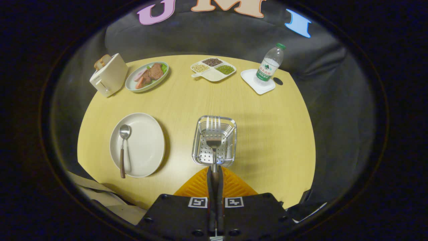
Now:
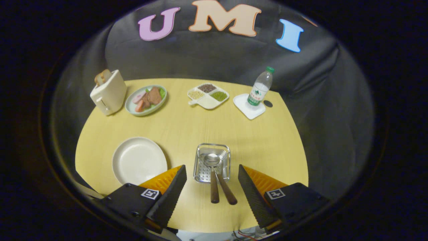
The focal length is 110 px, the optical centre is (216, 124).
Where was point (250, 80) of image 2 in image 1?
[259, 57]
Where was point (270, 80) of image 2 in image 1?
[281, 57]
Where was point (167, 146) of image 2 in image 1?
[166, 121]
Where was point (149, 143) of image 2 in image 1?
[147, 119]
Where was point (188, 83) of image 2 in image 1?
[192, 58]
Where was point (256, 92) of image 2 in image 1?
[266, 67]
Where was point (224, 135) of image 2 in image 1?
[230, 108]
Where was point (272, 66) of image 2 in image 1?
[282, 45]
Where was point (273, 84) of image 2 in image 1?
[284, 62]
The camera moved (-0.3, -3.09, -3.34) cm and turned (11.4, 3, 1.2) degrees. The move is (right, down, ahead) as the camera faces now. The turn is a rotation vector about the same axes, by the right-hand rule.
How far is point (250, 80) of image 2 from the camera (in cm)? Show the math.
In image 1: (259, 57)
Lens distortion: too large to triangulate
Depth ≈ 61.5 cm
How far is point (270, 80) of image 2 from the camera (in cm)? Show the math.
In image 1: (281, 57)
Lens distortion: too large to triangulate
Depth ≈ 32.9 cm
